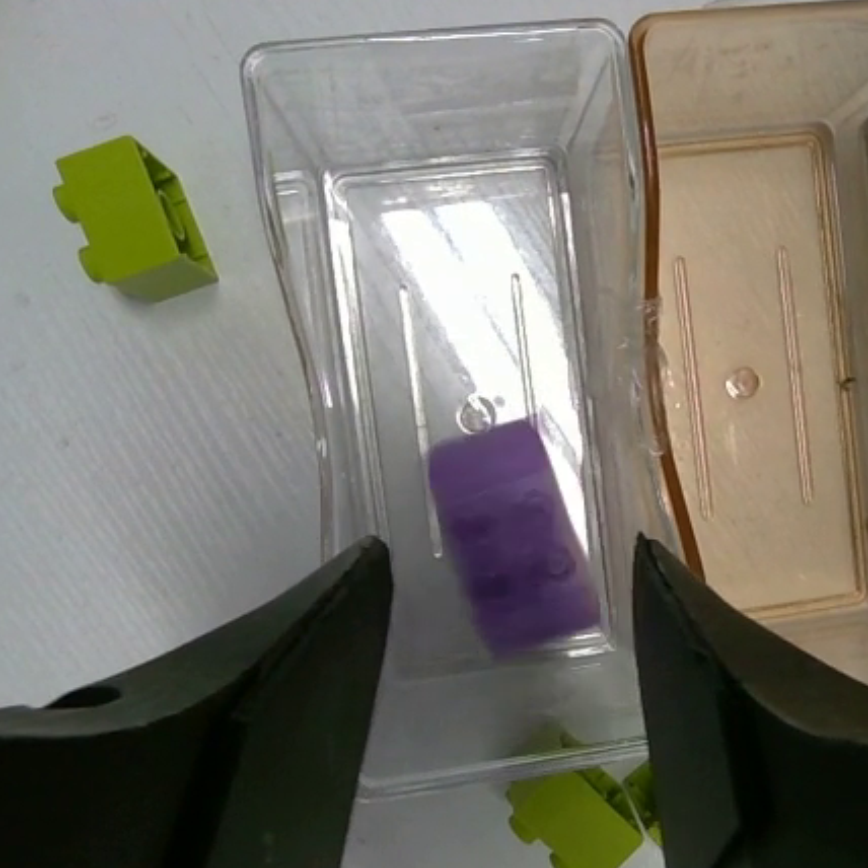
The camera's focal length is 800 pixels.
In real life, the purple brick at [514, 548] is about 0.06 metres long.
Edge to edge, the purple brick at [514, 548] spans 0.03 metres.
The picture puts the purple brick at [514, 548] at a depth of 0.20 metres.
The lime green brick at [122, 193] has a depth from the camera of 0.19 metres.
